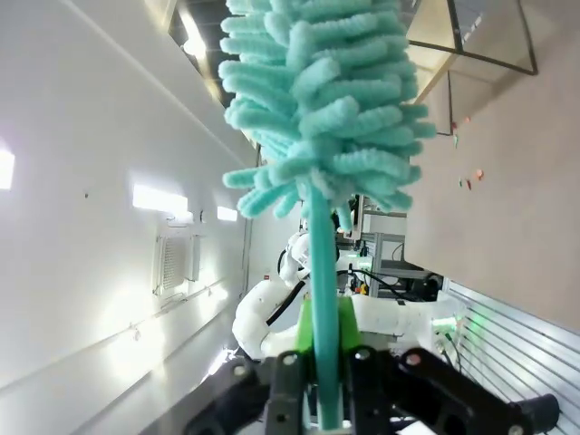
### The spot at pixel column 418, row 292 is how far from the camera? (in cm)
228.6 cm

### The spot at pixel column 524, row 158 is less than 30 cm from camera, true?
No

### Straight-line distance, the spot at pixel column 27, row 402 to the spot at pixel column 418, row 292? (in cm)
268.9 cm

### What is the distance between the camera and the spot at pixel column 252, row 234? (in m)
6.223 m

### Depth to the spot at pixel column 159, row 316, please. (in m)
2.875 m

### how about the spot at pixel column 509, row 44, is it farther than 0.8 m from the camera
No

